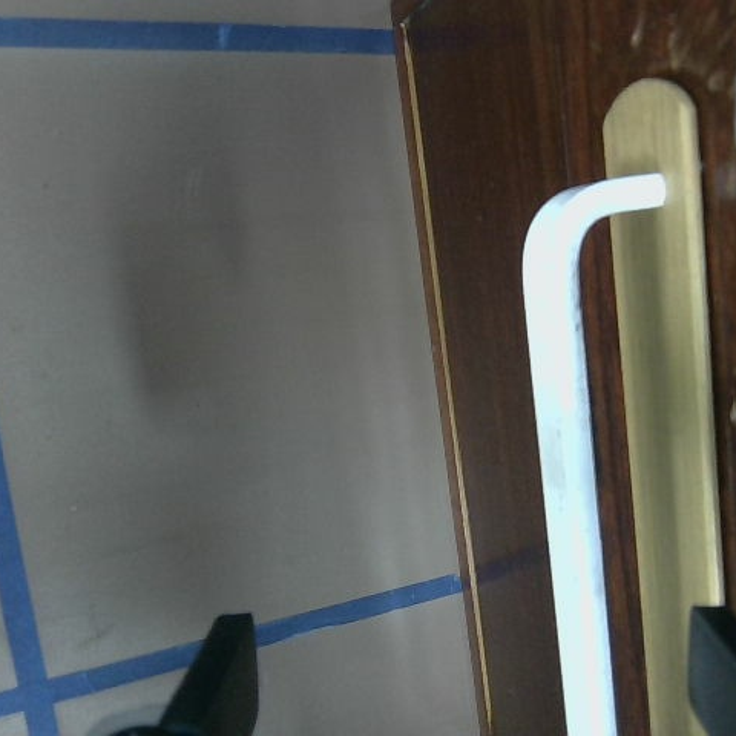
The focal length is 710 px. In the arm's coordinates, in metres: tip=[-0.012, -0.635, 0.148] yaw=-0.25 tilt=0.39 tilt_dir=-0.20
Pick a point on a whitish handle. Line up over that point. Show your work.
Whitish handle: pixel (566, 459)
Going straight down, the gripper lands at: (308, 476)
Gap right in the image ~ 0.022 m
Gap up in the image ~ 0.038 m
Image right, in the arm's axes = (cos(yaw), sin(yaw)) = (cos(-0.25), sin(-0.25)) = (0.969, -0.247)
Image up, in the arm's axes = (-sin(yaw), cos(yaw)) = (0.247, 0.969)
Move = gap right * image right + gap up * image up = 0.022 * (0.969, -0.247) + 0.038 * (0.247, 0.969) = (0.031, 0.031) m
Goal = tip + move = (-0.012, -0.635) + (0.031, 0.031) = (0.019, -0.604) m
Distance to move = sqrt(0.031**2 + 0.031**2) = 0.044 m
Lined up to begin with (within 0.02 m)? 0.044 >= 0.02, so no
